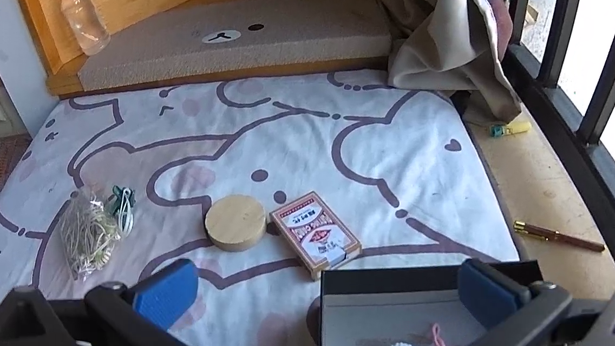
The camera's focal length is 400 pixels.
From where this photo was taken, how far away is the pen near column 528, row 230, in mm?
The pen near column 528, row 230 sits about 471 mm away.

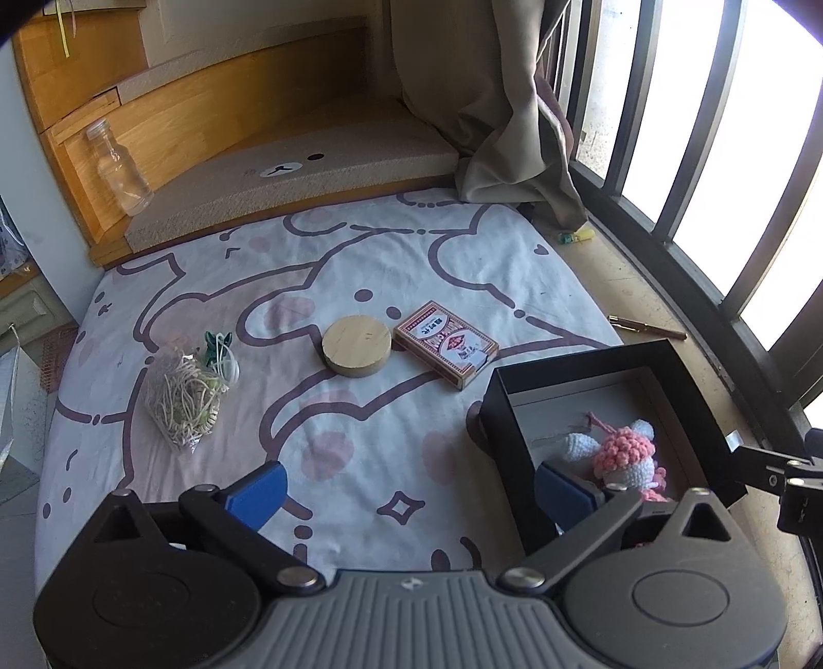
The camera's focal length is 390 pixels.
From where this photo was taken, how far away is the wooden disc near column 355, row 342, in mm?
The wooden disc near column 355, row 342 sits about 360 mm away.

